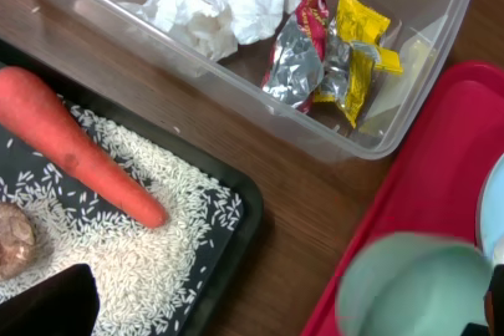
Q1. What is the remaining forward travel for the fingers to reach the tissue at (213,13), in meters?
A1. ~0.228 m.

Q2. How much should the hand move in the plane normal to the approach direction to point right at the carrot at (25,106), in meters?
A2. 0.179 m left, 0.023 m down.

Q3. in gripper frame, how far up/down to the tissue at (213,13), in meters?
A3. 0.029 m up.

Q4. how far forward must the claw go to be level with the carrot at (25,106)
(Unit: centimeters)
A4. ~17.8 cm.

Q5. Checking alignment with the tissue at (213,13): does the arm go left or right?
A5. Left.

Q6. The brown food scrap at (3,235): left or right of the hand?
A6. Left.

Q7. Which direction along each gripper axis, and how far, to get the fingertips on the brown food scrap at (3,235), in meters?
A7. 0.188 m left, 0.095 m down, 0.133 m forward.

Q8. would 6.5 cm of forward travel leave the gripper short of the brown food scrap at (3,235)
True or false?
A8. True.

